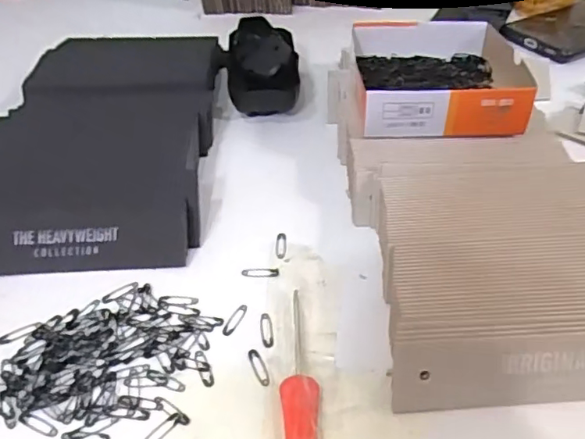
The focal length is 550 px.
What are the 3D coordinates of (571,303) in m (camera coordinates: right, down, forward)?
(0.118, 0.036, 0.230)

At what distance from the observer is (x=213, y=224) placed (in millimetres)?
311

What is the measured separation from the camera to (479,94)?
305 millimetres

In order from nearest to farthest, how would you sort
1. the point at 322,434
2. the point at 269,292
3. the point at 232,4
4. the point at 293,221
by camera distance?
the point at 322,434
the point at 269,292
the point at 293,221
the point at 232,4

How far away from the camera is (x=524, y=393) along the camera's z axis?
0.733 ft

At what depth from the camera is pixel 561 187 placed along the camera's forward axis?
11.38 inches

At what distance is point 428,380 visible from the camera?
0.724 ft

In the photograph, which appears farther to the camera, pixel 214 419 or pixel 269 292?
pixel 269 292

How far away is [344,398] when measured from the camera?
231 millimetres

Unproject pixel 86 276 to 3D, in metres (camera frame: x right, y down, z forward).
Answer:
(-0.106, 0.030, 0.282)

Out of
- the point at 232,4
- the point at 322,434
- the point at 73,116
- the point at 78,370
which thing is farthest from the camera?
the point at 232,4

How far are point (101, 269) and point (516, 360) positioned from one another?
20.4cm

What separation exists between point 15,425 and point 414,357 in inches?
6.44

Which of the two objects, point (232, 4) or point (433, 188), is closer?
point (433, 188)

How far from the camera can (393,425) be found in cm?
22.3

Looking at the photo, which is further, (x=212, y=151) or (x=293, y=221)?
(x=212, y=151)

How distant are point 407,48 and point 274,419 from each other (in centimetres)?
28.3

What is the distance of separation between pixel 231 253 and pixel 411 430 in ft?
0.420

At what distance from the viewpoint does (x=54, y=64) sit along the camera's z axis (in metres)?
0.408

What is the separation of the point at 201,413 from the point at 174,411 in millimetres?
11

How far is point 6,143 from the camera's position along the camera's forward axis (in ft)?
1.075

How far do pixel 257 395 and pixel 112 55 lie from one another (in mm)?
315

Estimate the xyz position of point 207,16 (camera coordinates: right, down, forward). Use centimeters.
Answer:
(-8.5, -20.2, 54.5)
